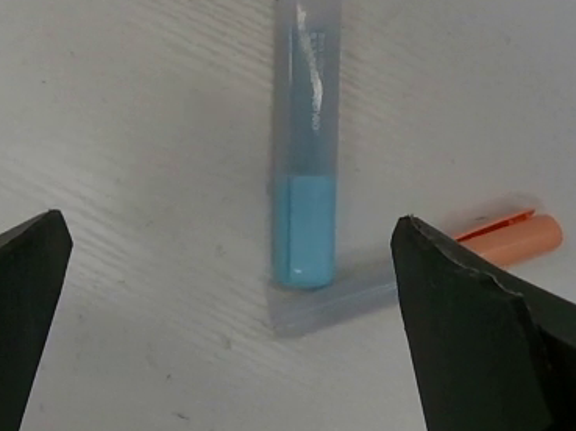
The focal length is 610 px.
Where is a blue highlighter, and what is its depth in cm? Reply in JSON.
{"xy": [308, 3], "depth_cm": 22.9}
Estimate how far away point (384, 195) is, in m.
0.25
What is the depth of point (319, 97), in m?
0.23
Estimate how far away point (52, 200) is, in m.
0.24
